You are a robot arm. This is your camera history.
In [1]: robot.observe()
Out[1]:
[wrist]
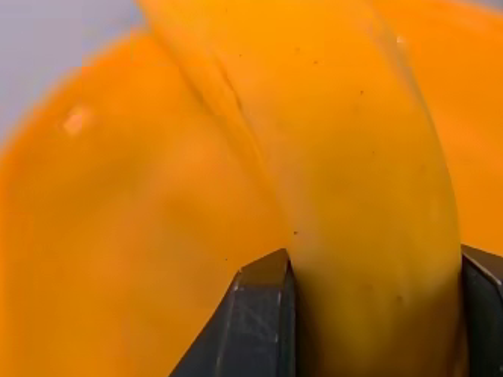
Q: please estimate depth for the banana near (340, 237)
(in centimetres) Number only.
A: 9
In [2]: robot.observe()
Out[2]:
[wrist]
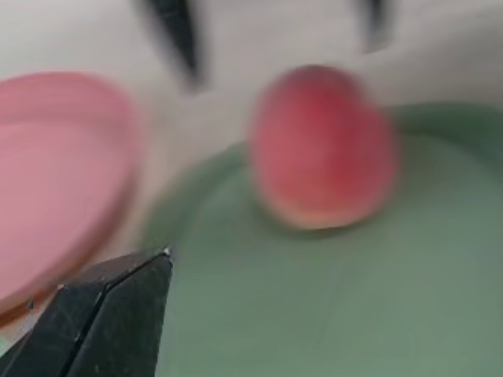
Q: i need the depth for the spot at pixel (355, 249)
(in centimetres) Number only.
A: 25
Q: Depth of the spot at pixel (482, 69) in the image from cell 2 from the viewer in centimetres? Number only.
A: 31
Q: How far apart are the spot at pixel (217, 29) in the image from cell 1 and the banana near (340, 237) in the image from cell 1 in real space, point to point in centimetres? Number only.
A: 4
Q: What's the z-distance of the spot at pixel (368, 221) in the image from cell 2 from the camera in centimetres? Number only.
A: 26
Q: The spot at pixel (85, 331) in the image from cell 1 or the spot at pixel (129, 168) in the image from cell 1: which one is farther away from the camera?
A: spot at pixel (129, 168) in the image from cell 1
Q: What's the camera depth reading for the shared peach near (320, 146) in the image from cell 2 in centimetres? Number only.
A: 24
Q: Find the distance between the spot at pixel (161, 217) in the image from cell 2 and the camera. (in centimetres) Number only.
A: 30
